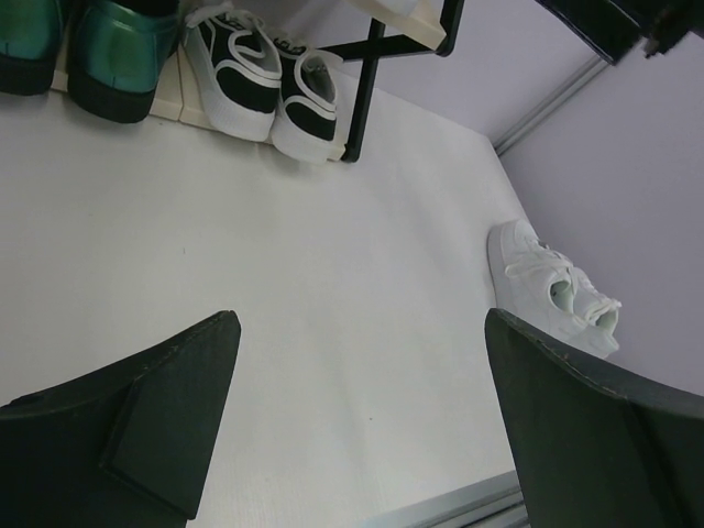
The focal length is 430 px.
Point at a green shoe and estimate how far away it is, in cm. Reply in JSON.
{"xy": [121, 46], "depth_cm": 36.9}
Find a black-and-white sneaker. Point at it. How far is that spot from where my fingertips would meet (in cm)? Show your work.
Where the fingertips would meet: at (360, 320), depth ≈ 14.9 cm
Black-and-white sneaker: at (235, 61), depth ≈ 45.3 cm
Ahead = object depth - fingertip depth = 45.3 - 14.9 = 30.4 cm
Right of the fingertips ≈ -13.0 cm
Down from the fingertips ≈ -23.5 cm
Distance = √(ahead² + right² + down²) = √(30.4² + (-13.0)² + (-23.5)²) = 40.6 cm
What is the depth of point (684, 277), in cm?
76.4
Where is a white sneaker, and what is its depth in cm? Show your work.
Position in the image: (534, 275)
Edge pixels: (496, 292), (573, 273)
Span in the image = √((573 - 496)² + (292 - 273)²) = 79 px
Physical span ≈ 11.9 cm
Depth = focal length × physical span / span in the image = 430 × 11.9 / 79 = 64.8 cm
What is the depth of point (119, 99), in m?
0.401
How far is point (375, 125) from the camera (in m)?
0.763
